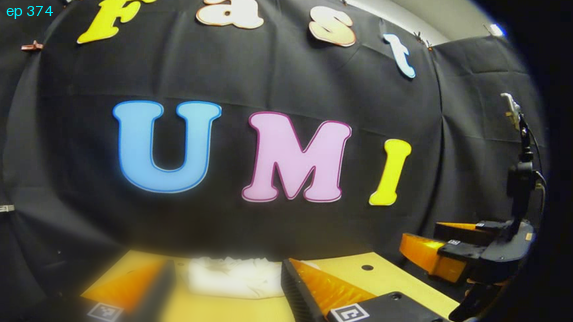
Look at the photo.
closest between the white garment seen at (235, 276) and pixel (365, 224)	white garment seen at (235, 276)
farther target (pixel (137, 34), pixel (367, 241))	pixel (367, 241)
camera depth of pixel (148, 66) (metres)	0.508
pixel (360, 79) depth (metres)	0.723
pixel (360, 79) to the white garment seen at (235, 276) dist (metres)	0.897
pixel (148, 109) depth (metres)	0.520
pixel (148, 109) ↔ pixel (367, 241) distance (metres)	1.005
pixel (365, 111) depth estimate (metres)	0.732
